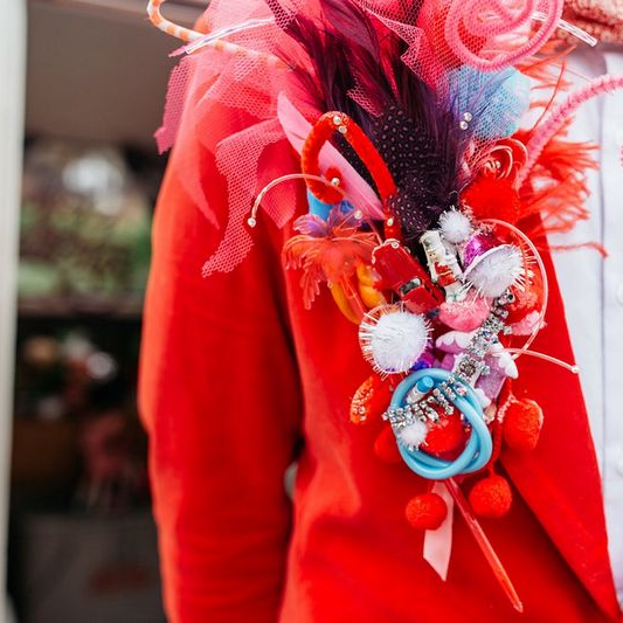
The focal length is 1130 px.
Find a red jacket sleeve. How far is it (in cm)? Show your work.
Pixel: (216, 410)
Opposite edges: (195, 140), (234, 621)
Span in pixels = sqrt((234 - 195)**2 + (621 - 140)**2) = 483 px
True span ~ 28.8 cm
Depth = focal length * true span / span in pixels = 1130 * 28.8 / 483 = 67.4 cm
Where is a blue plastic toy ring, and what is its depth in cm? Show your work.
Pixel: (468, 410)
Opposite edges: (423, 369), (463, 472)
Span in pixels = sqrt((463 - 423)**2 + (472 - 369)**2) = 110 px
True span ~ 5.4 cm
Depth = focal length * true span / span in pixels = 1130 * 5.4 / 110 = 55.5 cm
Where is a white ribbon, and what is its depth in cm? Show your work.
Pixel: (440, 535)
Opposite edges: (438, 576), (443, 483)
Span in pixels = sqrt((443 - 438)**2 + (576 - 483)**2) = 93 px
True span ~ 5.0 cm
Depth = focal length * true span / span in pixels = 1130 * 5.0 / 93 = 60.8 cm
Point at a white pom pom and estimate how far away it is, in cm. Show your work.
Pixel: (393, 339)
Opposite edges: (360, 340), (428, 337)
Span in pixels = sqrt((428 - 360)**2 + (340 - 337)**2) = 68 px
True span ~ 3.2 cm
Depth = focal length * true span / span in pixels = 1130 * 3.2 / 68 = 53.2 cm
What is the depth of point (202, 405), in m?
0.669
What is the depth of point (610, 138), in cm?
65.0
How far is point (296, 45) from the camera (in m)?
0.558
